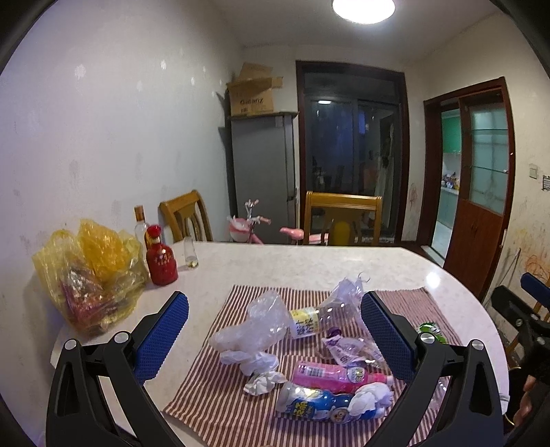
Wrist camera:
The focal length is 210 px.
Identify the one closer to the camera: the red bottle at (161,261) or the pink bottle at (339,372). Reply in plain English.
Should be the pink bottle.
Give the depth of the marble table at (309,264) relative to the camera. [m] Reply in plain English.
Looks like 0.73 metres.
Looking from the camera, how much further away is the spot at pixel (400,85) than the red-striped placemat at (220,405) in m? Reply in plain English.
1.68 metres behind.
